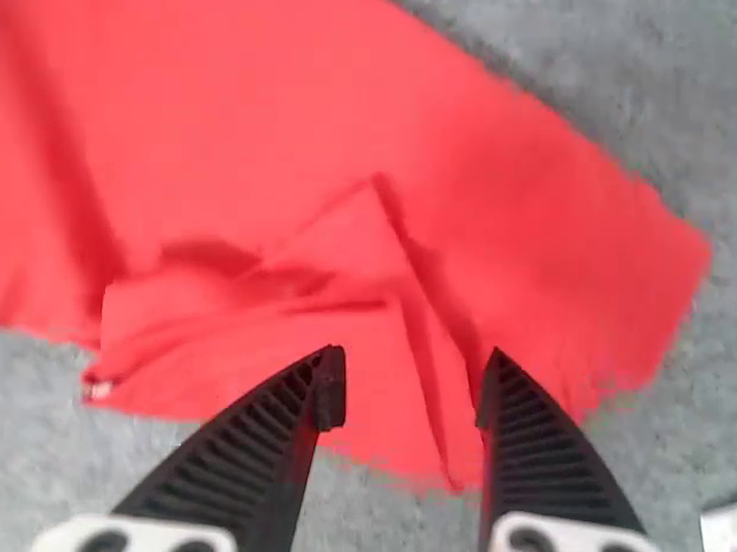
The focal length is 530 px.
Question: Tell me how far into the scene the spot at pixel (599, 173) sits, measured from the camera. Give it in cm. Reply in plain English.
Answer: It's about 14.6cm away.

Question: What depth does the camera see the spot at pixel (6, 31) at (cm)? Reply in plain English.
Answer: Maybe 16.0cm.

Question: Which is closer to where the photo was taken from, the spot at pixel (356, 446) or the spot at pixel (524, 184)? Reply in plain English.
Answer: The spot at pixel (524, 184) is in front.

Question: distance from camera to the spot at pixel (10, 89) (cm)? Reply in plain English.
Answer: It's roughly 16.6cm from the lens.

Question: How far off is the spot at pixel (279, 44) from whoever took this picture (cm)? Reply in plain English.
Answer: Somewhere near 16.3cm.

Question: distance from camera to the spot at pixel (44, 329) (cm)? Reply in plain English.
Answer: Depth: 17.8cm.

